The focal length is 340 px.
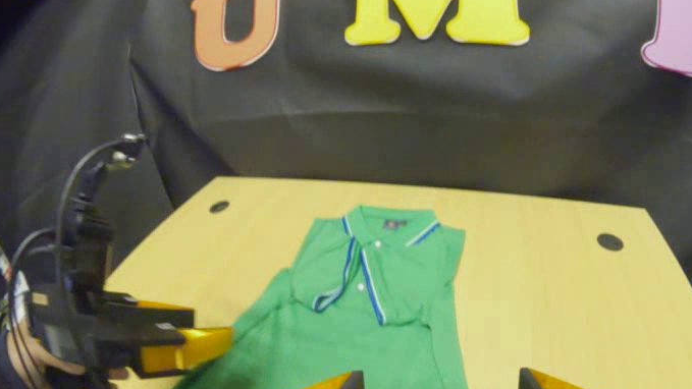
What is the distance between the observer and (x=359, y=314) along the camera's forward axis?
1.305 ft

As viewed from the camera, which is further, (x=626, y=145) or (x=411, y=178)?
(x=411, y=178)

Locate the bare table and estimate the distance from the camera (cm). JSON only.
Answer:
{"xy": [588, 319], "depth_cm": 31.0}

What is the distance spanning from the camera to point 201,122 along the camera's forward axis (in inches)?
31.90

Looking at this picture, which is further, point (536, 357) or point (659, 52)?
point (659, 52)

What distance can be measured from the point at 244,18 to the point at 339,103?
35.6 centimetres

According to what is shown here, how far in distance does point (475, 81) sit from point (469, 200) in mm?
276

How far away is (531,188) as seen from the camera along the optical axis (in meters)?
0.609

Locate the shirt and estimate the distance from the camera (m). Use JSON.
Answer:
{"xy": [394, 339], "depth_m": 0.348}

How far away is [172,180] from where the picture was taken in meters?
0.941

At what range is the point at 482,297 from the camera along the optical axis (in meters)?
0.393

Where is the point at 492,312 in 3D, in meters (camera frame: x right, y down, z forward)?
(0.184, 0.172, 0.364)

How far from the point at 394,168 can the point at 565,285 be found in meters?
0.441

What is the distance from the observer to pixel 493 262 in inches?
18.03

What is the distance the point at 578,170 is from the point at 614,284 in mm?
298

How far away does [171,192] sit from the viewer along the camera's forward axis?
96.2 centimetres

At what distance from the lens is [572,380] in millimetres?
235

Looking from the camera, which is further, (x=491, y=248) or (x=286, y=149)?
(x=286, y=149)

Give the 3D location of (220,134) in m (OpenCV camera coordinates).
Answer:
(-0.339, -0.183, 0.813)
